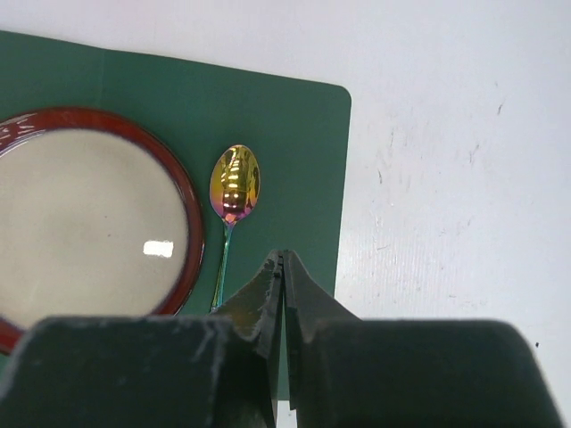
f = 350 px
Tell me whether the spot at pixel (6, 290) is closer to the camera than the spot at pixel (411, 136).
yes
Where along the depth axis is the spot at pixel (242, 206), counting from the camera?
29.2 cm
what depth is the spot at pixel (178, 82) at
30.2 cm
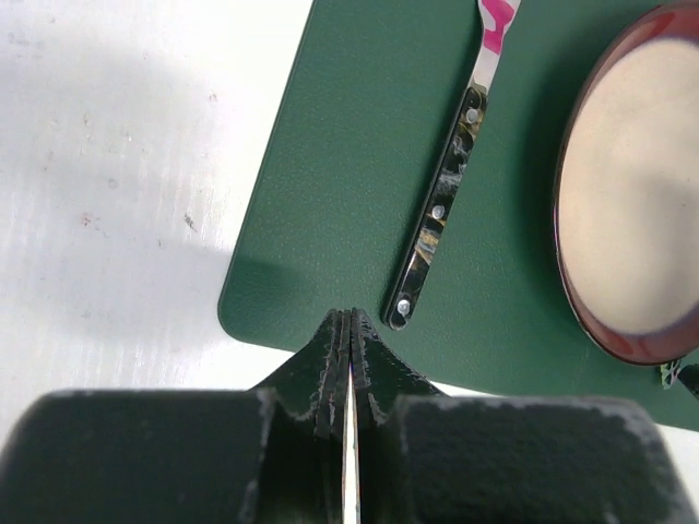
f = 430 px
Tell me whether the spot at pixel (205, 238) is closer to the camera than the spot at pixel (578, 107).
yes
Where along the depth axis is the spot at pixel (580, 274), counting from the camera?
23.7 cm
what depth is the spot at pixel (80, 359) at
15.6 cm
